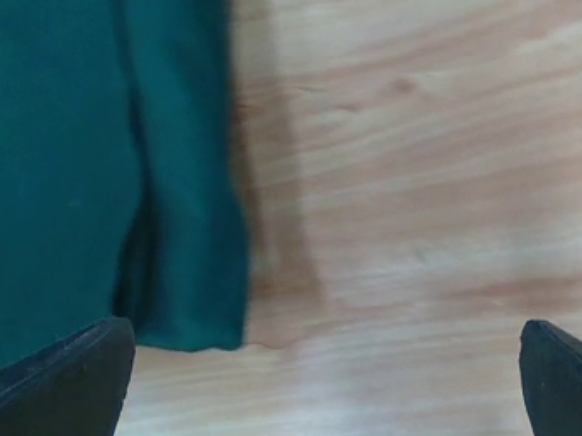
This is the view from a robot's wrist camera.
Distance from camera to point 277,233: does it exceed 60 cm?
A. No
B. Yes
A. No
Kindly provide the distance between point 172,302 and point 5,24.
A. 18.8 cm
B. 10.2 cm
A. 18.8 cm
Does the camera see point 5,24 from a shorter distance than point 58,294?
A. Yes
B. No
B. No
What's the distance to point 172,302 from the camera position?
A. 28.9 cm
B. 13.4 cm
A. 28.9 cm
